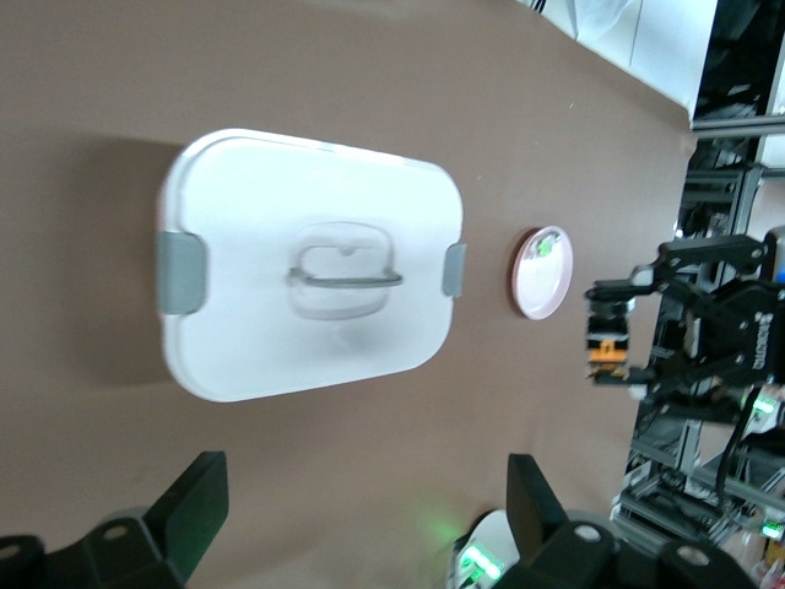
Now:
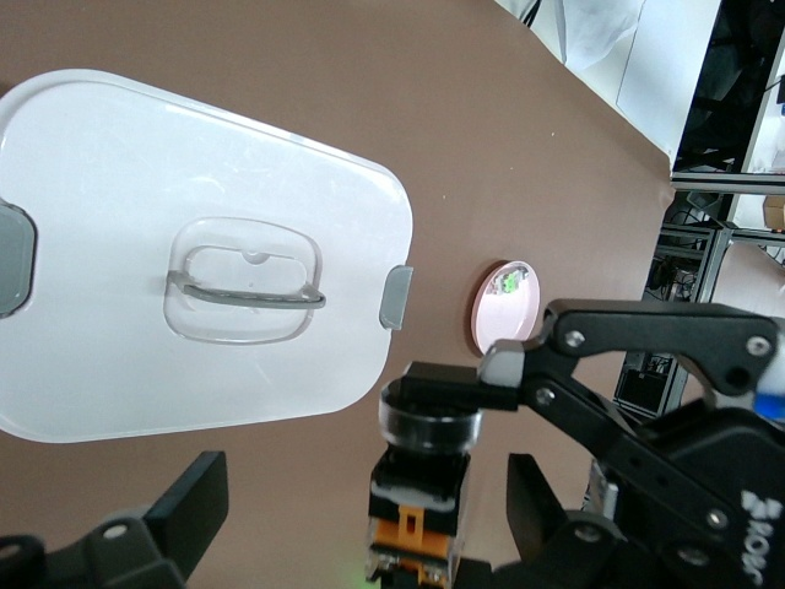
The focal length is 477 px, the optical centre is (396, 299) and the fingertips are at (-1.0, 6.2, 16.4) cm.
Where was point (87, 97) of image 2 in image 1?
[233, 149]
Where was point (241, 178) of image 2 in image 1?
[332, 191]
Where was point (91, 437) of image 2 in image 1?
[250, 396]
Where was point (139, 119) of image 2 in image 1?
[265, 159]
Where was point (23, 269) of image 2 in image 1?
[203, 277]
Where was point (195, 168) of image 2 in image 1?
[302, 189]
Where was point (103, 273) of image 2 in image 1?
[249, 274]
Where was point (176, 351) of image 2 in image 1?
[298, 328]
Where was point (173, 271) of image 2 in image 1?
[293, 268]
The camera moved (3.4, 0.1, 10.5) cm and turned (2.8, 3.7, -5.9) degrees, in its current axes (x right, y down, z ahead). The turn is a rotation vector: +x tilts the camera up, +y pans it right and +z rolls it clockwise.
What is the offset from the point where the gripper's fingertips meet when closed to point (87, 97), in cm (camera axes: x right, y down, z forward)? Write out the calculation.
Match in image 1: (233, 149)
Lens distortion: small
Without the rotation = (233, 149) rotated by (-2.8, -3.7, 5.9) degrees = (216, 153)
Disparity in x = 216 - 87 = 129 px
Pixels from centre = 216 - 396 = -180 px
Depth = (focal length * move right - pixels from centre * move ahead) / disparity = (477 * 3.4 - (-180) * 10.5) / 129 = (1621.8 - (-1890)) / 129 = 3511.8 / 129 = 27.2 cm
Right of the camera ~ -17.8 cm
Down from the camera ~ -11.7 cm
Offset = (right, down, depth) - fingertips = (-17.8, -11.7, 27.2) - (-1.0, 6.2, 16.4) = (-16.8, -17.9, 10.8) cm
If I closed now, would that point be between the fingertips? no
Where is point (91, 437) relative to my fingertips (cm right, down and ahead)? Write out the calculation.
Match in image 1: (250, 396)
Lens distortion: small
Without the rotation = (250, 396) rotated by (-2.8, -3.7, 5.9) degrees = (203, 405)
Disparity in x = 203 - 91 = 112 px
Pixels from centre = 203 - 396 = -193 px
Depth = (focal length * move right - pixels from centre * move ahead) / disparity = (477 * 3.4 - (-193) * 10.5) / 112 = (1621.8 - (-2026.5)) / 112 = 3648.3 / 112 = 32.6 cm
Right of the camera ~ -21.1 cm
Down from the camera ~ 9.5 cm
Offset = (right, down, depth) - fingertips = (-21.1, 9.5, 32.6) - (-1.0, 6.2, 16.4) = (-20.1, 3.3, 16.2) cm
If I closed now, would that point be between the fingertips? no
